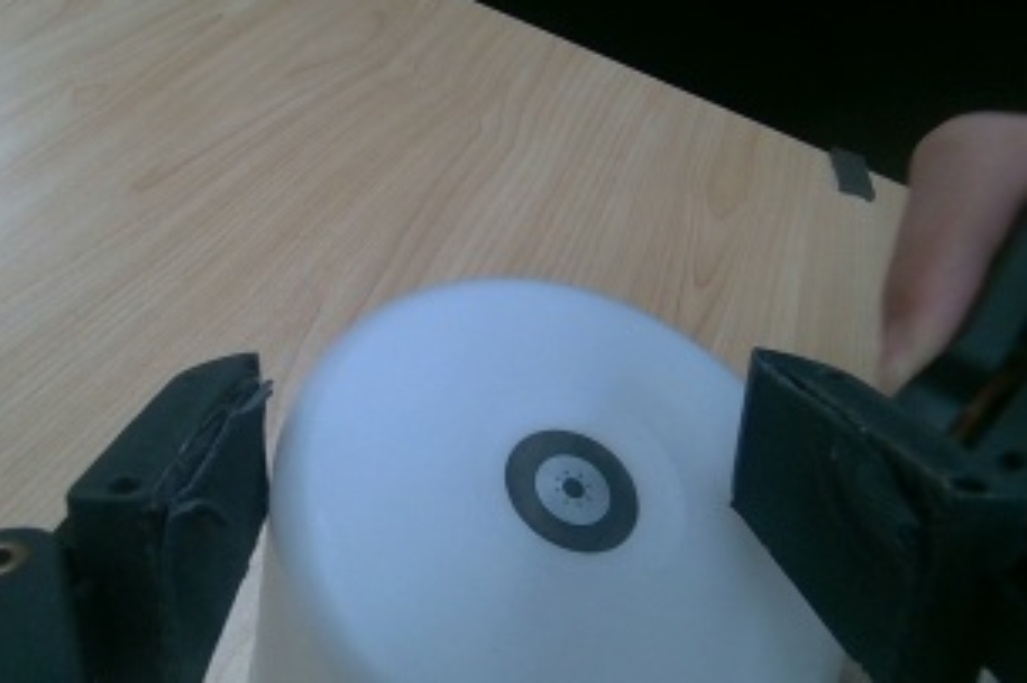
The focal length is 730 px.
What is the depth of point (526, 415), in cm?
9.8
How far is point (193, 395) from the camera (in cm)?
8.6
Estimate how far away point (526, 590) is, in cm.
8.2
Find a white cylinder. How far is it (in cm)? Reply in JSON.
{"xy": [530, 603], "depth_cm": 8.1}
